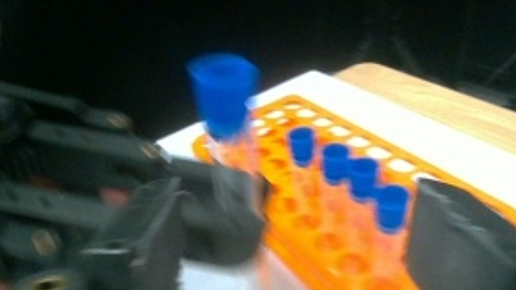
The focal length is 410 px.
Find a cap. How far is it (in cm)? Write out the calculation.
Position in the image: (225, 76)
Edges: (197, 101), (257, 86)
Span in pixels = √((257 - 197)² + (101 - 86)²) = 62 px
Actual span ≈ 1.7 cm
Distance = focal length · actual span / span in pixels = 410 · 1.7 / 62 = 11.2 cm
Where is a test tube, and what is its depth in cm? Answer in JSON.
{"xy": [390, 194], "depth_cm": 18.1}
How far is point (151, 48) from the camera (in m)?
1.120
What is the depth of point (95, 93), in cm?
109.1
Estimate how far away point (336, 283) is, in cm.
23.5
